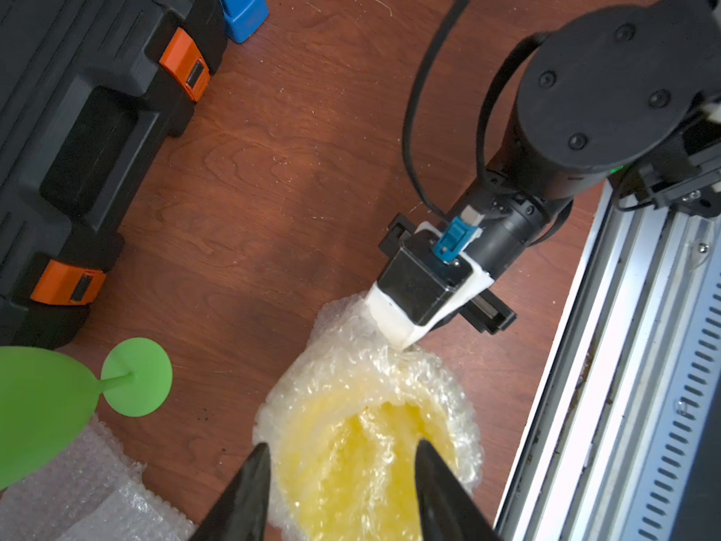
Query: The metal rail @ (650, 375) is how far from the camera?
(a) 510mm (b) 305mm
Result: (b) 305mm
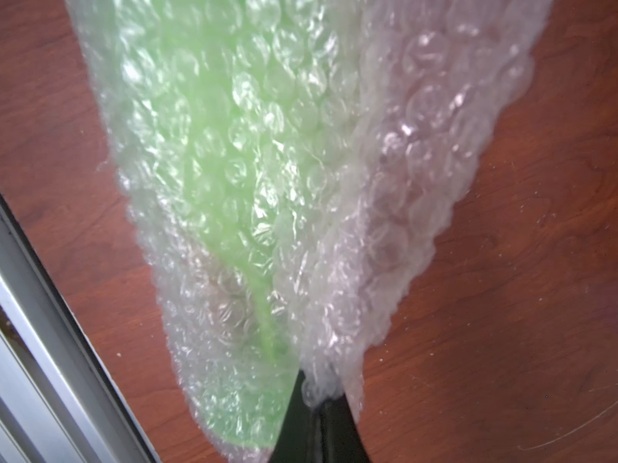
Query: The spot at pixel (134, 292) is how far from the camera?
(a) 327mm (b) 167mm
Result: (b) 167mm
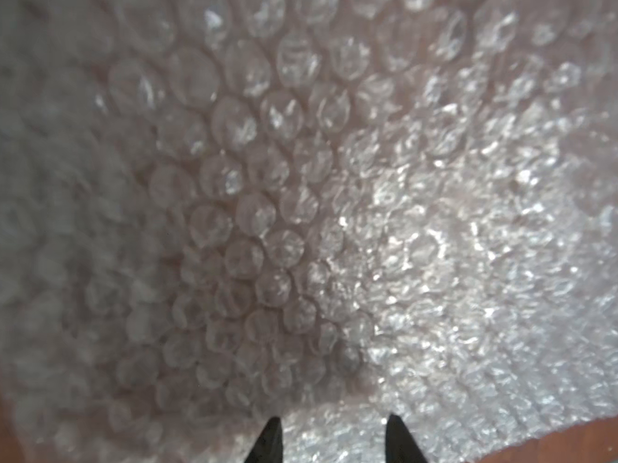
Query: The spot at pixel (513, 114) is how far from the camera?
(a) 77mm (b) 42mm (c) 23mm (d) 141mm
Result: (a) 77mm
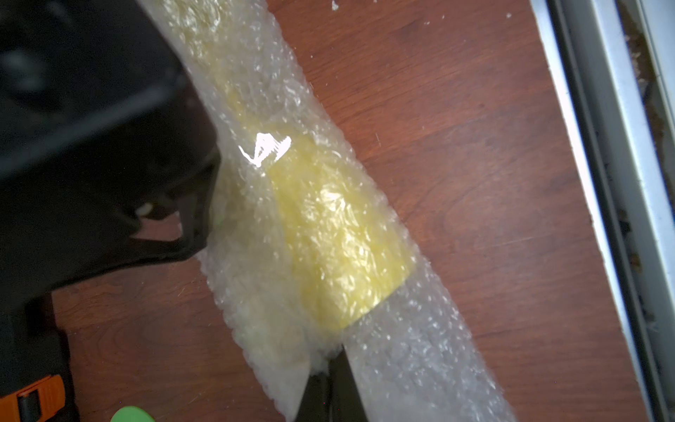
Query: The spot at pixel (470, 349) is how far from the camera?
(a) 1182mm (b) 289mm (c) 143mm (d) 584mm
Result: (c) 143mm
